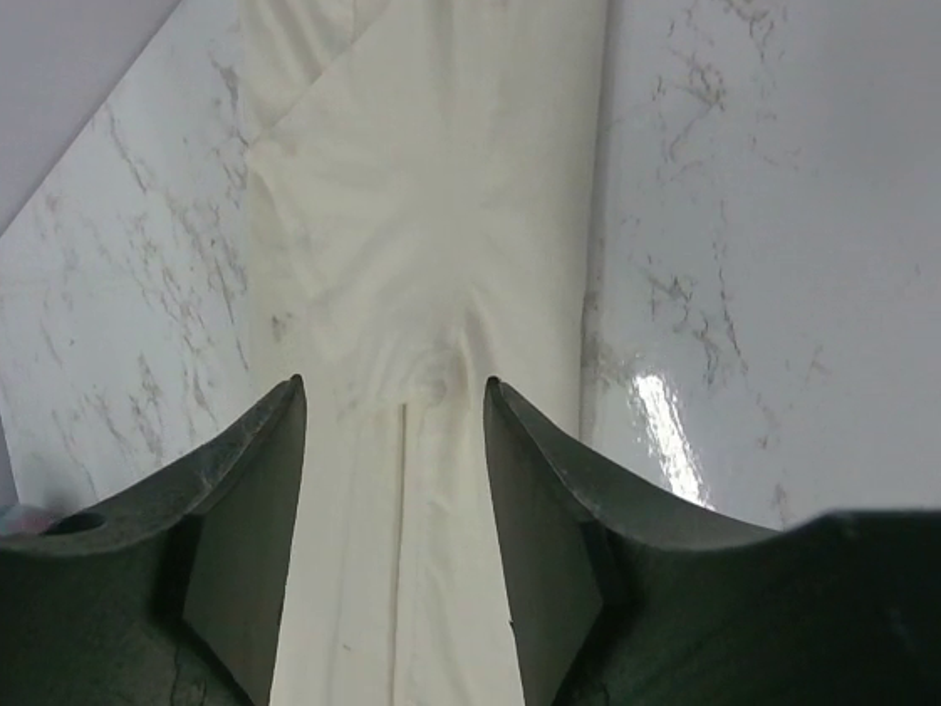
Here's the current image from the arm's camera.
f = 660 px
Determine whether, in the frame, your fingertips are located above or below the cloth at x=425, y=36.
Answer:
below
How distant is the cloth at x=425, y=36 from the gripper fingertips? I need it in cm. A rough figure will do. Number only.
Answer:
24
